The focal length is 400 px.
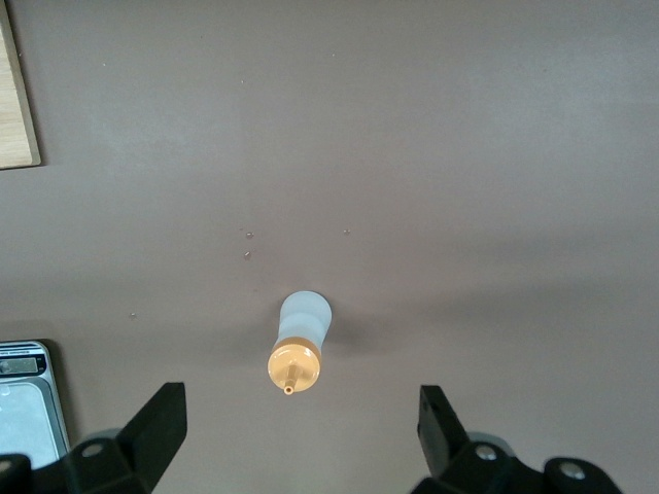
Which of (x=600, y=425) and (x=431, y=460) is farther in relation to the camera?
(x=600, y=425)

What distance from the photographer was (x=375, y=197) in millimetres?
526

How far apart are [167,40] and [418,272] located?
0.44 metres

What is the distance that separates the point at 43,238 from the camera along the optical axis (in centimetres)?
54.6

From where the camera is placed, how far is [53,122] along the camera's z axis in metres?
0.52

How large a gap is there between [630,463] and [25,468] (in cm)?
76.9

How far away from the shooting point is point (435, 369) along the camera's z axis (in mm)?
572

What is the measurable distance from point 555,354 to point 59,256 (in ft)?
2.34

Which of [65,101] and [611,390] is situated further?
[611,390]

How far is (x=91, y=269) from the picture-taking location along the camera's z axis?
553mm

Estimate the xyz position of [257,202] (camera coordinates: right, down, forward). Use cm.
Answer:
(-9.8, -6.2, 53.0)

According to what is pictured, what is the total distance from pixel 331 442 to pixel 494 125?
1.656 feet

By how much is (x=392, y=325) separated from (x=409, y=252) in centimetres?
10.7

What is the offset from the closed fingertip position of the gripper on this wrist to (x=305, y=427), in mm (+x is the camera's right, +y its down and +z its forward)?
(-29, 209, 431)

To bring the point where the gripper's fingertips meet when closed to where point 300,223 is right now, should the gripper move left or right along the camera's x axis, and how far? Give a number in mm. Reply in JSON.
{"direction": "left", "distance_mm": 32}

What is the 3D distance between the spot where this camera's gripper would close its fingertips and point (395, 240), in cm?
39.2

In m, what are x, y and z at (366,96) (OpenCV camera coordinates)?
(0.043, -0.193, 0.502)

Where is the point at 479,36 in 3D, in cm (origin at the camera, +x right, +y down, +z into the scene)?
(18.1, -26.1, 48.6)

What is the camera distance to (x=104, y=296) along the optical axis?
56.0 centimetres

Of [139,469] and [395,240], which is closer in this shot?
[139,469]

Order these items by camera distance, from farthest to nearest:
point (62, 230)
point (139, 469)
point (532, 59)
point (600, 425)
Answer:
point (600, 425), point (62, 230), point (532, 59), point (139, 469)

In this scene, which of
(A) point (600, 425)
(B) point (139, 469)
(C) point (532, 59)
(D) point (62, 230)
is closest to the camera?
(B) point (139, 469)

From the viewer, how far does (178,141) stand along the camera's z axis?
1.695 feet

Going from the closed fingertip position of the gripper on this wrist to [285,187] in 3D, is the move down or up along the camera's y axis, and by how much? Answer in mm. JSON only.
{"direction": "up", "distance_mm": 140}

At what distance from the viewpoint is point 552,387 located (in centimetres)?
57.4

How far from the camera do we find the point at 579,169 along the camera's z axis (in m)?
0.51

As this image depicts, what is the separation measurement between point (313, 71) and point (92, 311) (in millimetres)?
451
